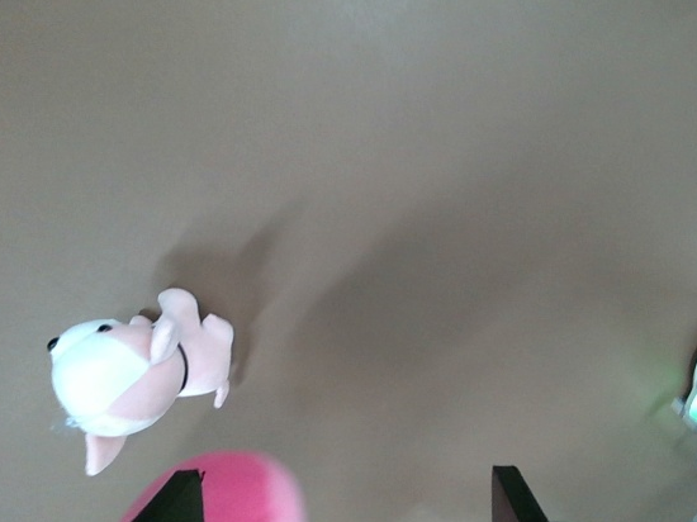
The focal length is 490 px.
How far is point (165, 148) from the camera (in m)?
0.500
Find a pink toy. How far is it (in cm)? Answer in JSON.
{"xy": [118, 373], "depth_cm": 41.7}
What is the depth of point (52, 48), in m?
0.461
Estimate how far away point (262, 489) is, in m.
0.322
